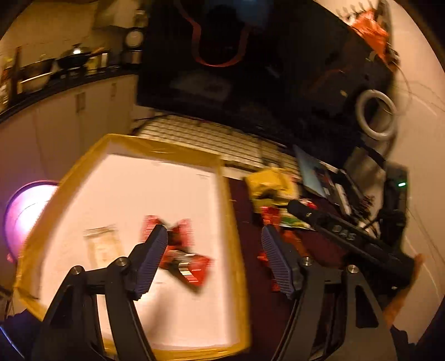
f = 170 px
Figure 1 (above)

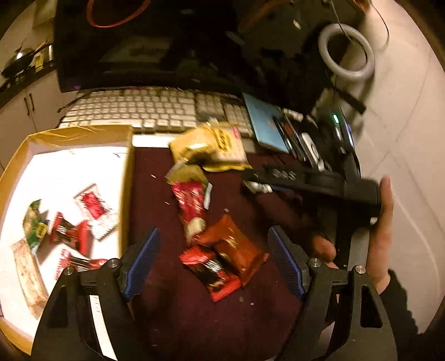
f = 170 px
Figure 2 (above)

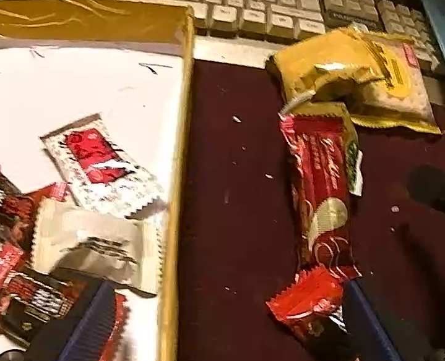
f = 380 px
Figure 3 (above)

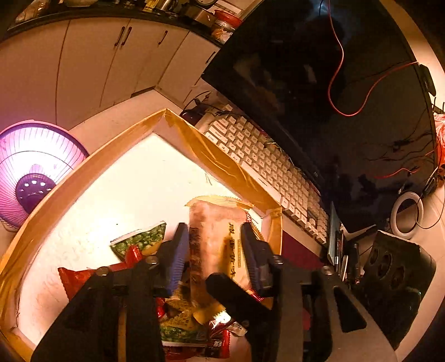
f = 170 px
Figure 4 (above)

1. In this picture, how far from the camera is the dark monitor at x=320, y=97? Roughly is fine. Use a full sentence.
The dark monitor at x=320, y=97 has a depth from the camera of 0.26 m.
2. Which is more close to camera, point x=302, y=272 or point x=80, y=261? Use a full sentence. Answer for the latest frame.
Looking at point x=302, y=272 and point x=80, y=261, the camera sits closer to point x=302, y=272.
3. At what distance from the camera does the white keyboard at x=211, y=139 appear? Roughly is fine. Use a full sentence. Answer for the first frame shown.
The distance from the camera to the white keyboard at x=211, y=139 is 0.39 m.
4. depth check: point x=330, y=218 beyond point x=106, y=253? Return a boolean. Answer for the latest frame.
True
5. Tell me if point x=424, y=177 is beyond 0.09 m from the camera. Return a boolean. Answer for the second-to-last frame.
True
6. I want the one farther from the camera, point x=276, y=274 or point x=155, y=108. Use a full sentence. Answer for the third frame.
Looking at point x=276, y=274 and point x=155, y=108, the one further back is point x=155, y=108.
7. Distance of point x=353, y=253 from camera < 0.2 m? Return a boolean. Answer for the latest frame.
False
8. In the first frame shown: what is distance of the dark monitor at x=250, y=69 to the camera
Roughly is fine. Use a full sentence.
In camera coordinates, the dark monitor at x=250, y=69 has a depth of 0.34 m.
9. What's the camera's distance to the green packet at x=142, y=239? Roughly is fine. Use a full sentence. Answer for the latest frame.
From the lens, the green packet at x=142, y=239 is about 0.12 m away.
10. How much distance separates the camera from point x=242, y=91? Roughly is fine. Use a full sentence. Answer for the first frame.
The depth of point x=242, y=91 is 0.38 m.
